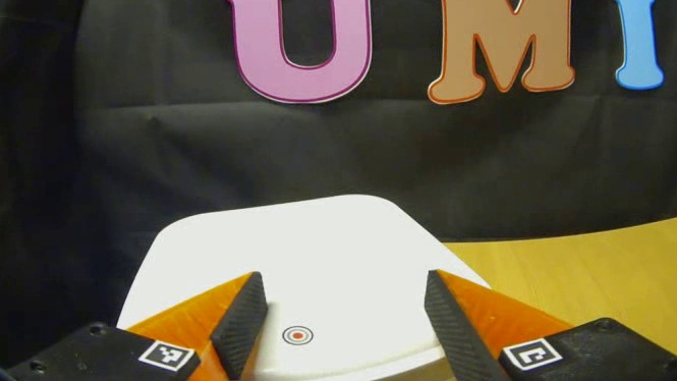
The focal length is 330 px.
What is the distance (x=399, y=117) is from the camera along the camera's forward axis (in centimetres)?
56.0

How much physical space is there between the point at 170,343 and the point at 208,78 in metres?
0.600

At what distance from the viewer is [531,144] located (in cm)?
55.3

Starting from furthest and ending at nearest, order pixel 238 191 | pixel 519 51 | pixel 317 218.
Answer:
pixel 238 191
pixel 519 51
pixel 317 218

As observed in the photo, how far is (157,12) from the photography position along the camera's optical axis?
500mm

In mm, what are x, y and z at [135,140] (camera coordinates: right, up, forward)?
(-463, 105, 622)

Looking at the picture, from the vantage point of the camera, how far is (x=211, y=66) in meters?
0.553

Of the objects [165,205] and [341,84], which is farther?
[165,205]

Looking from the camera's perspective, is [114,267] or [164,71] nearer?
[164,71]

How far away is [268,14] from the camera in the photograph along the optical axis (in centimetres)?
49.4

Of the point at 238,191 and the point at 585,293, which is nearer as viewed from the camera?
the point at 585,293

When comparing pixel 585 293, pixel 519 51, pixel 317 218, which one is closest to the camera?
pixel 317 218

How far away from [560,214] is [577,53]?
405 mm

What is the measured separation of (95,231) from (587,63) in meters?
1.200

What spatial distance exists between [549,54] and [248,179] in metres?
0.668

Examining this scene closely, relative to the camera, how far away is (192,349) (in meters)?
0.085

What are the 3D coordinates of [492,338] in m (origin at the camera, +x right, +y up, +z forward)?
(0.051, -0.062, 0.092)

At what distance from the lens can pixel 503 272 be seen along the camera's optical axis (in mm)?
493

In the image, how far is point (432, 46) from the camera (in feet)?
1.587

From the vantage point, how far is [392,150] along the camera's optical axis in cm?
59.5

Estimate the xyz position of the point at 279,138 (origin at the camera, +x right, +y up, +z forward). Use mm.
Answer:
(-115, 113, 610)

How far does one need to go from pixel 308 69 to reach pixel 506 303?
532 millimetres

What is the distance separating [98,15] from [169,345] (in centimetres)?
81.6
